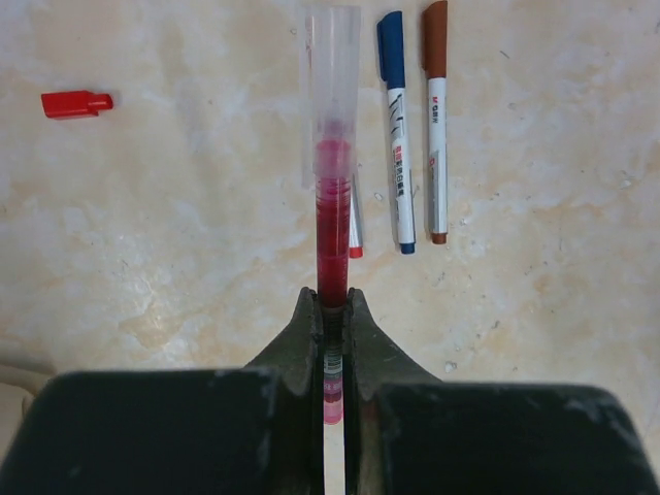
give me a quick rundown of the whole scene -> Dark gripper jaws at the bottom are closed around an upright see-through tube with a pinkish-red section. Behind it, white-bodied markers lie on a beige marbled surface, including a blue-capped one and a brown-capped one. A small red cap sits on its own at the left.
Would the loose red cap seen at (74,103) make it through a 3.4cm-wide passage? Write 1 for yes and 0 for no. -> 1
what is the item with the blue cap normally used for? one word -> Writing
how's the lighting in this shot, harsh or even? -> Fairly even, soft light
